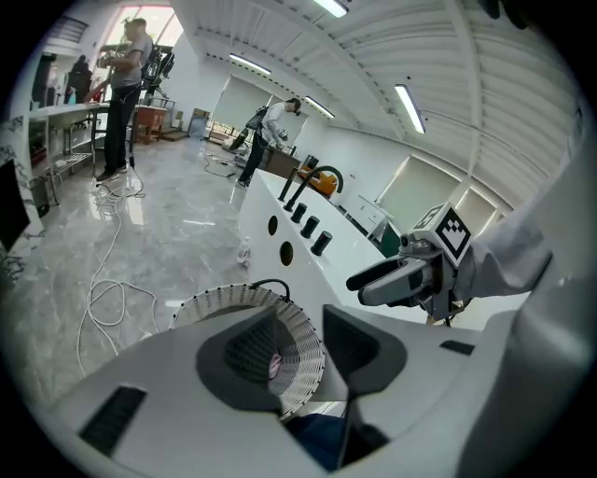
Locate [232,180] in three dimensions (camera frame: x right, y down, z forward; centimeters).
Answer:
(-109.6, -96.3, 211.1)

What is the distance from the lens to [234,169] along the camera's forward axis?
2.58 metres

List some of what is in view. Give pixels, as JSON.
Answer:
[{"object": "white slatted basket", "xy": [210, 303]}]

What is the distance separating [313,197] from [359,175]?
3.79 metres

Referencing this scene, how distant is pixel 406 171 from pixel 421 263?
4.46 metres

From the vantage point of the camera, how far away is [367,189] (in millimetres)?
3950

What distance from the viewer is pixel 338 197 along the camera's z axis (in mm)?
4569

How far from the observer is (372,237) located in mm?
3478

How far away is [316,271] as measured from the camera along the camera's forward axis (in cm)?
45.9

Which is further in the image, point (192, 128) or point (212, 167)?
point (192, 128)

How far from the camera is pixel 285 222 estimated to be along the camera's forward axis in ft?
2.08

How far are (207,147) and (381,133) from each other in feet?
16.95

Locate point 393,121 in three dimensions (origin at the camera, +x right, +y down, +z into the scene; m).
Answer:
(2.228, -2.775, 2.388)

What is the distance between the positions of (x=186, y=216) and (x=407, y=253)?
1460mm

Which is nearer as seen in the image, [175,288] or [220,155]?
[175,288]

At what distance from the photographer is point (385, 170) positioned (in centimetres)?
352.4

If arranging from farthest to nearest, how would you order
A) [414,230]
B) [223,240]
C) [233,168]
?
[233,168] → [223,240] → [414,230]

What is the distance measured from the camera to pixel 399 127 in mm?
2528
